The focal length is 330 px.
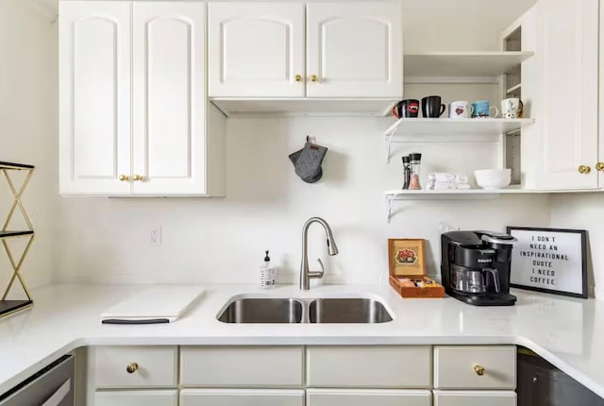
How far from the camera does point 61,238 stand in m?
1.91

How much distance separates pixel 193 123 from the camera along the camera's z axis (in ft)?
5.05

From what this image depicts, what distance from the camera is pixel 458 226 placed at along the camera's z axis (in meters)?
1.88

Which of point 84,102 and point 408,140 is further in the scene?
point 408,140

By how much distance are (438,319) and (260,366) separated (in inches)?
28.0

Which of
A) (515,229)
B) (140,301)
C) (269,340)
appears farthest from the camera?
(515,229)

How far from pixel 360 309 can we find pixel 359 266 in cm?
25

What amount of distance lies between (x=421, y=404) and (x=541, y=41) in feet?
5.47

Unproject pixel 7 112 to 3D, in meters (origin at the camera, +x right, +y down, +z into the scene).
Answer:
(-1.42, -0.43, 1.62)

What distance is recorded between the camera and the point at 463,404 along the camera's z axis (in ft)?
3.91

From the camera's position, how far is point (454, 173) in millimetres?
1840

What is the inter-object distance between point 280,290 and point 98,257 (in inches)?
41.9

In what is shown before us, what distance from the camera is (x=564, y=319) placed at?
1316 mm

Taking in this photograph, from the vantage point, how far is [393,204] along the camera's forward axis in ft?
6.17

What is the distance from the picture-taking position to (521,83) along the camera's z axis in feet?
5.57

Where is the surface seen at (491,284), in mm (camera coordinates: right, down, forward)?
(863, 372, 1526)

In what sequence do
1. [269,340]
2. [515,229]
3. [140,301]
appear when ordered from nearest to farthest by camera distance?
1. [269,340]
2. [140,301]
3. [515,229]

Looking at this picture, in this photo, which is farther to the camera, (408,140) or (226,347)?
(408,140)

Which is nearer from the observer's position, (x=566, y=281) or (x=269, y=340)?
(x=269, y=340)

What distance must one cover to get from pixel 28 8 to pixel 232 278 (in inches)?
69.4

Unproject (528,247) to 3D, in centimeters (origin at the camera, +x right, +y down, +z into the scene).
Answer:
(121, 24, 178)

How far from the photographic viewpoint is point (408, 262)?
1.85 metres

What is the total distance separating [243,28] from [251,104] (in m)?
0.34
